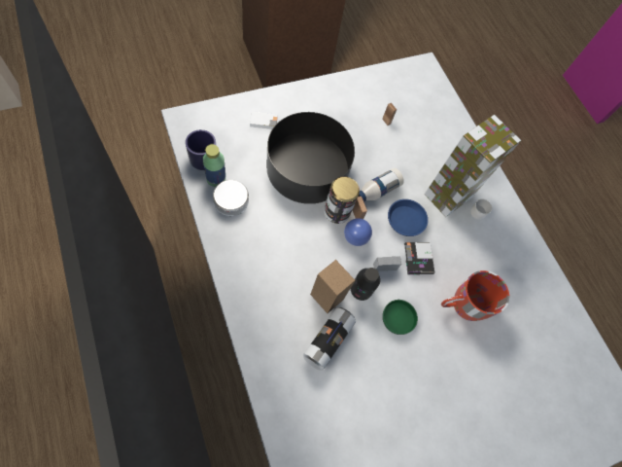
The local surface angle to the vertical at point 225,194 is 90°.
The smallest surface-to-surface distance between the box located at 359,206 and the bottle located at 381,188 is 1 centimeter.
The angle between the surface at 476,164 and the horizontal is 90°.
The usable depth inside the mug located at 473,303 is 9 centimeters.
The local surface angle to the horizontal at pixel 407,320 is 1°.
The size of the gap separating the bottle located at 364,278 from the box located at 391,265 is 3 centimeters.
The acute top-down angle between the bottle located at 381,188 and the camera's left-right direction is 33°.
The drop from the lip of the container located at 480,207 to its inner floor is 3 centimeters.
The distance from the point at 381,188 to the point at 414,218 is 12 centimeters.
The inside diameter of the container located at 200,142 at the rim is 6 centimeters.
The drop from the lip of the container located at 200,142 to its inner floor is 7 centimeters.
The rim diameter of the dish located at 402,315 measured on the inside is 8 centimeters.
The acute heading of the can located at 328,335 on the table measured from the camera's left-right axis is 55°.
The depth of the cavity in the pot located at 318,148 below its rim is 9 centimeters.
